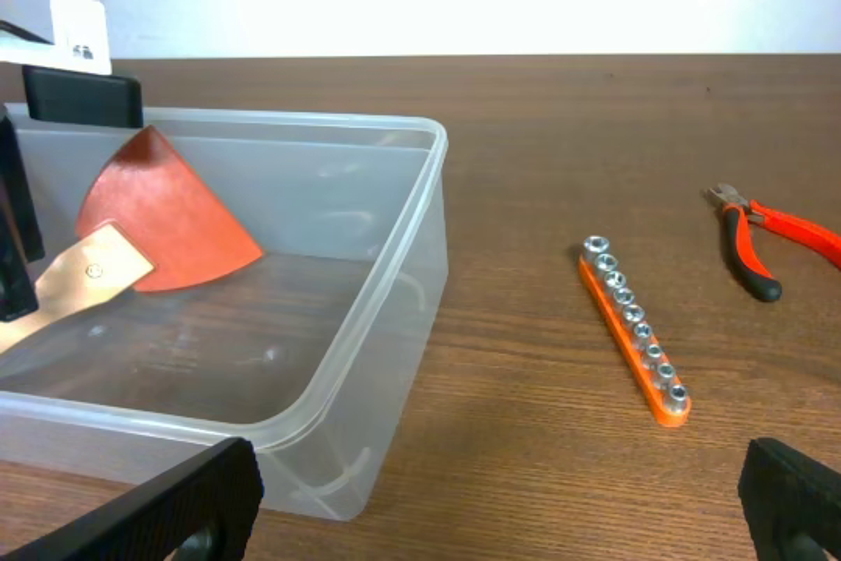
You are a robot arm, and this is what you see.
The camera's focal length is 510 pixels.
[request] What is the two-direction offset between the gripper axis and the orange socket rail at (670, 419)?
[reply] Move 3.3 in to the right and 3.5 in down.
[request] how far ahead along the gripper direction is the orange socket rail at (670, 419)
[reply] Approx. 4.7 in.
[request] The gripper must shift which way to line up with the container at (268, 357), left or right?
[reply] Looks like left.
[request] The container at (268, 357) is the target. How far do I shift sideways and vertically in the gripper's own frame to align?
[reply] The alignment correction needed for the container at (268, 357) in the gripper frame is 5.1 in to the left and 3.5 in down.
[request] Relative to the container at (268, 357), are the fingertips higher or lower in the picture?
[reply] The fingertips are lower in the picture.
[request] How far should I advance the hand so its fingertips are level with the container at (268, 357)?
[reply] 6.8 in in the pointing direction.
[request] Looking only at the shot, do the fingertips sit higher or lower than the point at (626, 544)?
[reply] The fingertips are higher in the shot.
